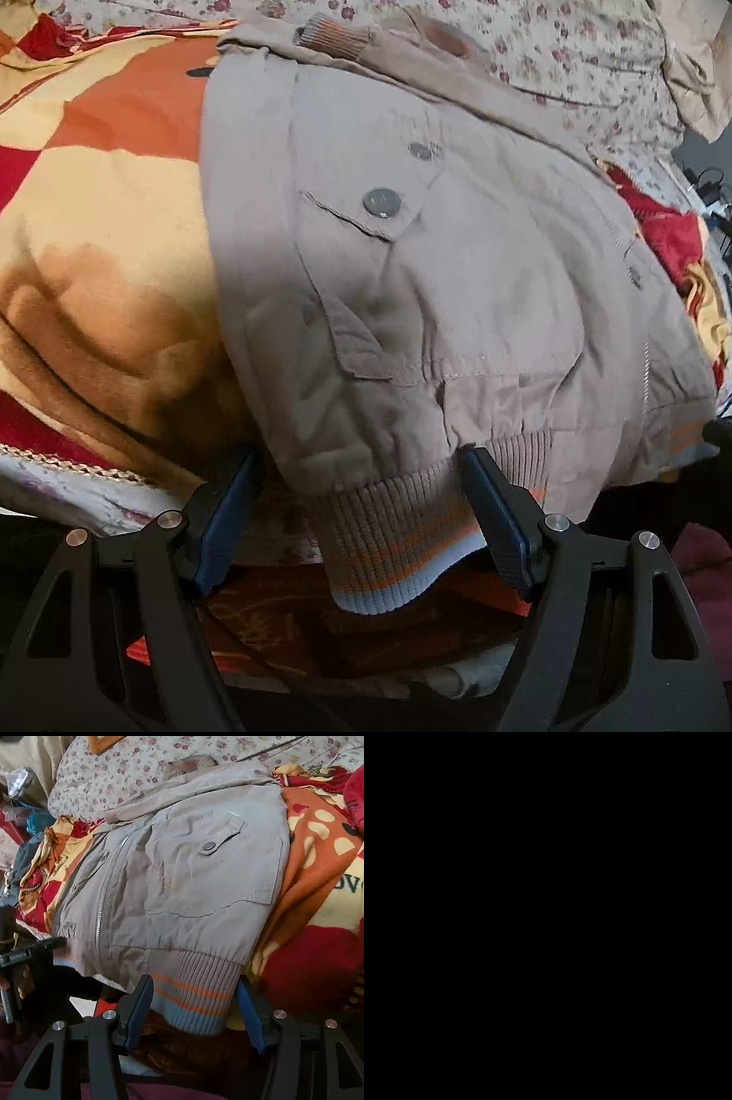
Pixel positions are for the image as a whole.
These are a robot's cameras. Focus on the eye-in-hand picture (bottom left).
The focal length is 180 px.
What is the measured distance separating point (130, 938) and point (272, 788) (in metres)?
0.283

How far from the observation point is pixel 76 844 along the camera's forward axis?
0.652 meters

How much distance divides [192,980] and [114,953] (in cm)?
10.6

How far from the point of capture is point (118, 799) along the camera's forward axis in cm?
56.4

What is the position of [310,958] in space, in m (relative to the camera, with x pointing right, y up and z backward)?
(0.085, -0.025, -0.097)

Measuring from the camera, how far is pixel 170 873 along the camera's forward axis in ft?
0.672

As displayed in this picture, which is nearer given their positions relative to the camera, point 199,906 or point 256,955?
point 256,955

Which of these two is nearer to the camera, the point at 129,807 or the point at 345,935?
the point at 345,935

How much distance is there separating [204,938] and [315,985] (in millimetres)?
89

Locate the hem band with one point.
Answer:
(198, 988)

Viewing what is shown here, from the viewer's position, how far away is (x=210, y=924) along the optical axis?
0.140 m

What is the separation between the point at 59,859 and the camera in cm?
61.7

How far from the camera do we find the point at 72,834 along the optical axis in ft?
2.154

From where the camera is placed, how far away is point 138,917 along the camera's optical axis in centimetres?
19.3

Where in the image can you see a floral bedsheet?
[136,761]

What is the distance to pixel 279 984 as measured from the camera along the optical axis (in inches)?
4.26

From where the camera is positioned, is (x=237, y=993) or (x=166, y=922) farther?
(x=166, y=922)

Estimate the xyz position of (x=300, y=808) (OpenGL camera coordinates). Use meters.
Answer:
(0.163, 0.159, -0.181)

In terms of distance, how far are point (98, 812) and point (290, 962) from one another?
0.851 meters
